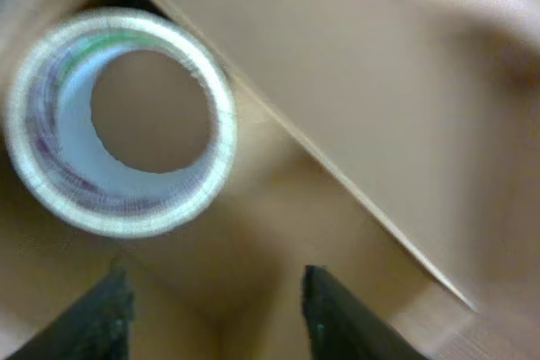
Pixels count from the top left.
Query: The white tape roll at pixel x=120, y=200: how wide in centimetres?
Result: 9.5 cm
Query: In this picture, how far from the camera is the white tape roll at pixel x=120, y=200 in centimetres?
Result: 19.4 cm
